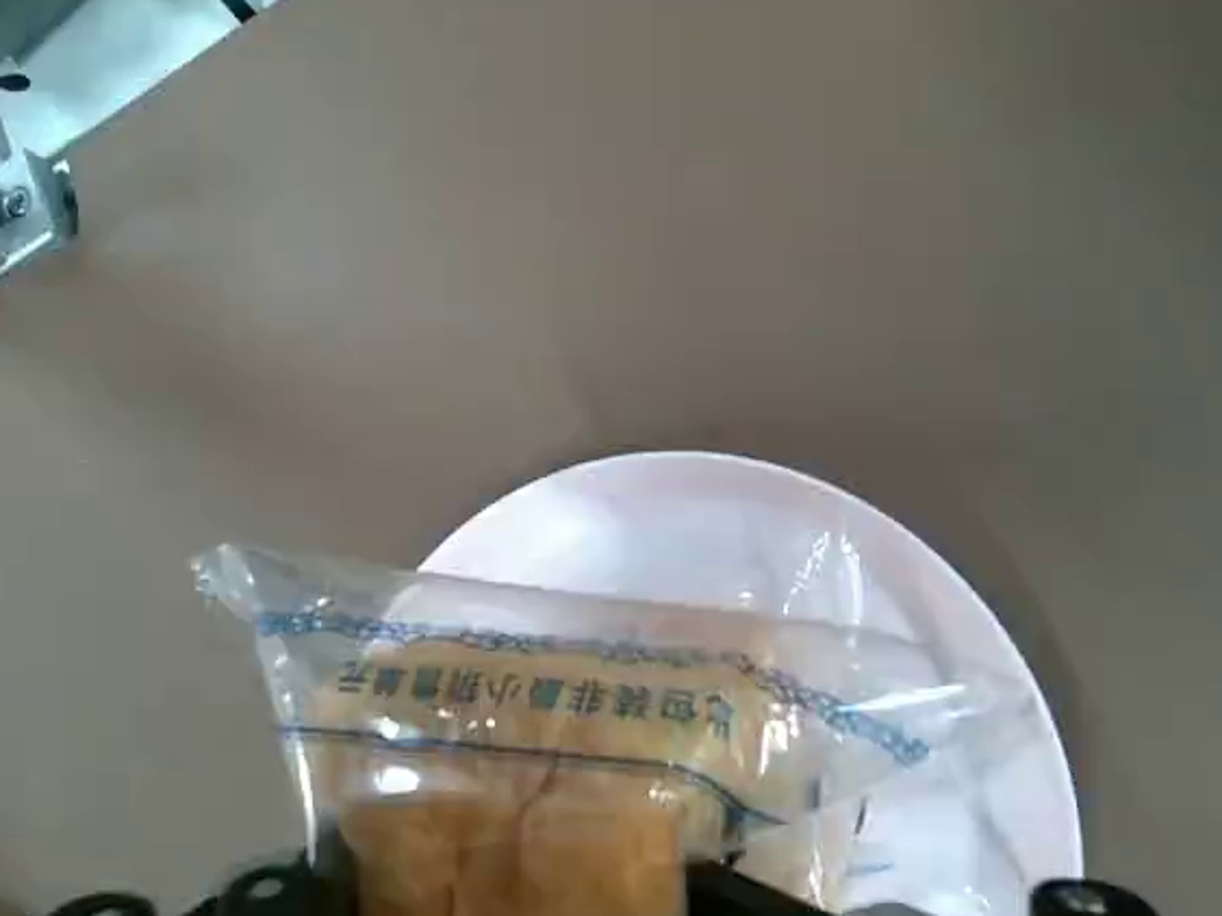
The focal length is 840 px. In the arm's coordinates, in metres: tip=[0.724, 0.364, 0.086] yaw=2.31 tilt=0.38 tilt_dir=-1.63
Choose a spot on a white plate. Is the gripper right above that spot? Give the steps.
White plate: pixel (734, 528)
Going straight down, the gripper lands at: (538, 793)
Gap right in the picture ≈ 0.032 m
Gap up in the picture ≈ 0.055 m
Picture right, in the arm's axes = (cos(yaw), sin(yaw)) = (cos(2.31), sin(2.31)) = (-0.674, 0.739)
Picture up, in the arm's axes = (-sin(yaw), cos(yaw)) = (-0.739, -0.674)
Move = gap right * picture right + gap up * picture up = 0.032 * (-0.674, 0.739) + 0.055 * (-0.739, -0.674) = (-0.062, -0.013) m
New position = tip + move = (0.724, 0.364) + (-0.062, -0.013) = (0.662, 0.351) m
Distance to move = sqrt((-0.062)^2 + (-0.013)^2) = 0.063 m
Lined up (within 0.02 m)? 0.063 >= 0.02, so no
